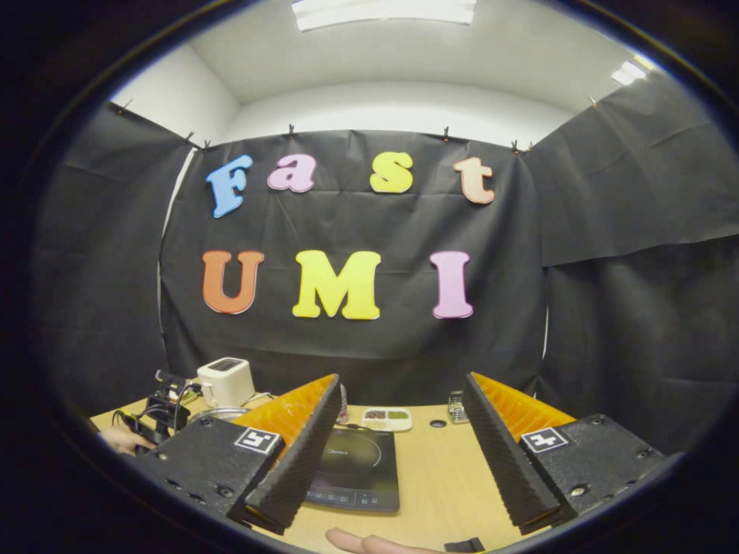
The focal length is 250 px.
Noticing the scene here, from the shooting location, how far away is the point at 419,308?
3.155ft

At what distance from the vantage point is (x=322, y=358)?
0.959 meters

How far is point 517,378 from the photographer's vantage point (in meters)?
0.855

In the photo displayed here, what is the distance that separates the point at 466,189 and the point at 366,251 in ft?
1.879

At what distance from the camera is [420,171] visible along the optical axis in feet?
3.534

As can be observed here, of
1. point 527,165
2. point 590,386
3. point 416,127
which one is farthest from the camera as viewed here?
point 416,127

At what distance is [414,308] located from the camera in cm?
96.4

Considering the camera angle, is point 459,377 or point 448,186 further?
point 448,186

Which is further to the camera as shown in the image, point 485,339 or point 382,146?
point 382,146

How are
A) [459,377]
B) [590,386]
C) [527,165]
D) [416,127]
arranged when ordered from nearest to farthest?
[590,386]
[459,377]
[527,165]
[416,127]

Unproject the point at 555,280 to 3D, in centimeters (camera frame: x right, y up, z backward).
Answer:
(76.3, -1.2, -81.4)

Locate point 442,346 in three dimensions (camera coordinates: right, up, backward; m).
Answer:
(0.289, -0.321, -0.934)

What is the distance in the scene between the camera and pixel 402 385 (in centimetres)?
92.6

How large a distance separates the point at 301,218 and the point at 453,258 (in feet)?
2.232

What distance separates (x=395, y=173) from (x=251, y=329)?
102.9 centimetres

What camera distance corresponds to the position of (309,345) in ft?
3.181

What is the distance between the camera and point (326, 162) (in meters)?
1.086

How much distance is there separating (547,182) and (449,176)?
0.491m

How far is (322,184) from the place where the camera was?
1.070 metres

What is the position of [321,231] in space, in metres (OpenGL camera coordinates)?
(-0.210, 0.219, -1.040)

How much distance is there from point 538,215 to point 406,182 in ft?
2.149

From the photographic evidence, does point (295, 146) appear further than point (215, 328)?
Yes

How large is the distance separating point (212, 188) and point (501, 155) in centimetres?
157.3
